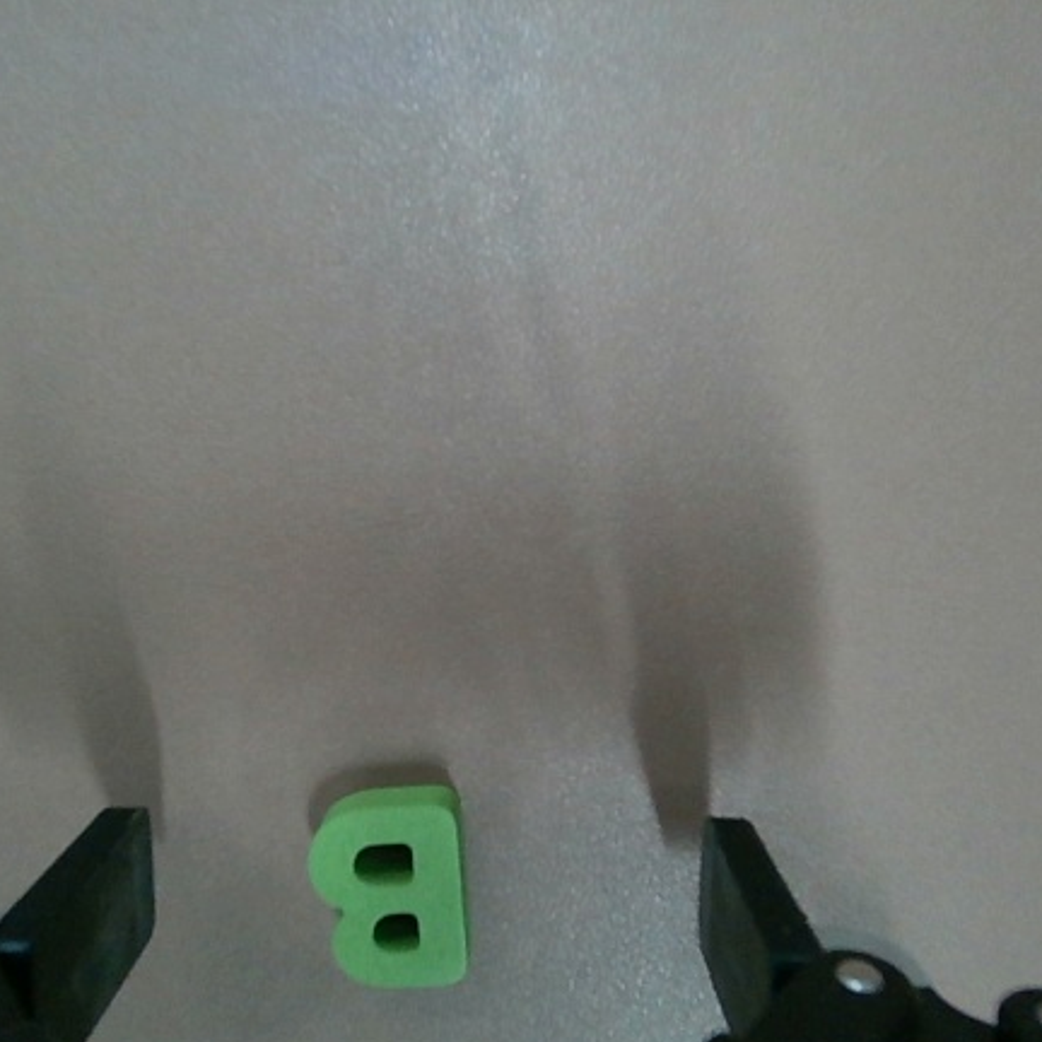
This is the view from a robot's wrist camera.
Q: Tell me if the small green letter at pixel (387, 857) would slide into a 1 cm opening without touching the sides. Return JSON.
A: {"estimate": false}
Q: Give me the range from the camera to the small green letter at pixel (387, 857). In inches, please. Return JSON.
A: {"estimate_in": 6.2}
